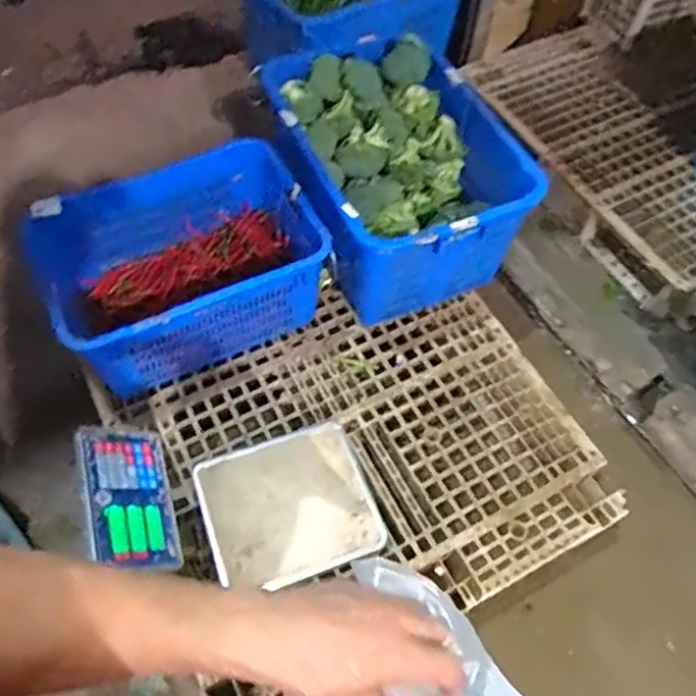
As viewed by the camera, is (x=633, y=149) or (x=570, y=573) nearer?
(x=570, y=573)

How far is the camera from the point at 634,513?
4.816 feet

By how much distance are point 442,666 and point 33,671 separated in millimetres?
265

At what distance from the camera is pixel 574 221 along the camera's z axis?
6.193 feet

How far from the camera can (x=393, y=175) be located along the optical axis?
1.62 metres

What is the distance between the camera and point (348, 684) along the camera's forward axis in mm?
413

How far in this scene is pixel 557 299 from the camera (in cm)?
179.3

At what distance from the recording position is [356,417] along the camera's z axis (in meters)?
1.48

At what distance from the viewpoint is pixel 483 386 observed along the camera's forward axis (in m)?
1.53

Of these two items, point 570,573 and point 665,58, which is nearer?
point 570,573

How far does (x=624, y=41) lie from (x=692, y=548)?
5.399 ft

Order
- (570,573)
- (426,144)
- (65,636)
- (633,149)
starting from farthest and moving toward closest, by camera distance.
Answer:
(633,149) > (426,144) > (570,573) > (65,636)

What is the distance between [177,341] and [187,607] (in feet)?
3.30

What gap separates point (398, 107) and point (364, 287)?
48.7 cm

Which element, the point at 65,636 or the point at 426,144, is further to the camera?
the point at 426,144

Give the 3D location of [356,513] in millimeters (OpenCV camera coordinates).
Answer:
(17, 330, 1257)

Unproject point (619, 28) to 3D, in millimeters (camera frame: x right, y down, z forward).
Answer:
(919, -1078, 2162)

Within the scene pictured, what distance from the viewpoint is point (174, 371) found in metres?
1.45

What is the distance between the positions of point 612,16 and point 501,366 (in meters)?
1.44

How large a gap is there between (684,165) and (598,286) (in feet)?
1.57

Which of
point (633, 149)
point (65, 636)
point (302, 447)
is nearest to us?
point (65, 636)

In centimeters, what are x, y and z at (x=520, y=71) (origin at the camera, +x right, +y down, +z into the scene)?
(59.6, -95.6, 220.4)

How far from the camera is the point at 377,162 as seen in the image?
5.182ft
